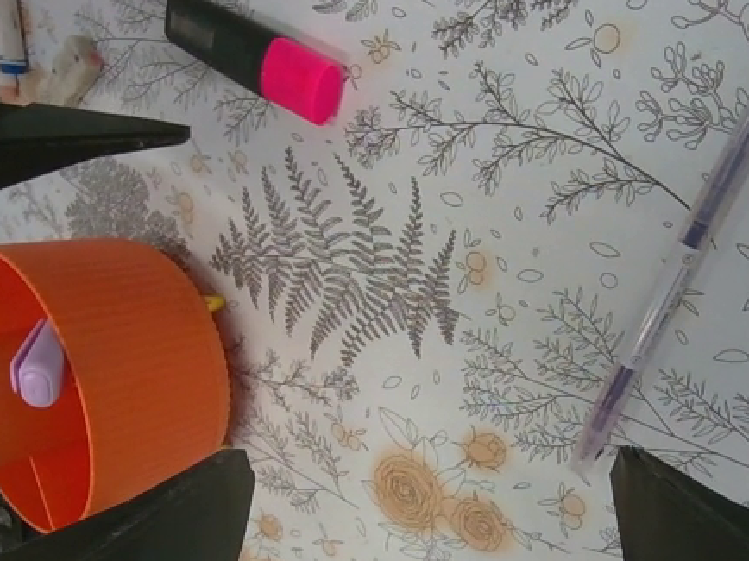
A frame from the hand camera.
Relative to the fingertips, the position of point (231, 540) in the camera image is lower.
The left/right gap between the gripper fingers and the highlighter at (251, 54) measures 7.9 centimetres left.
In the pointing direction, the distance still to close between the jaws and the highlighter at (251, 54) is 20.9 centimetres.
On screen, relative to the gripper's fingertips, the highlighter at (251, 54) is higher.
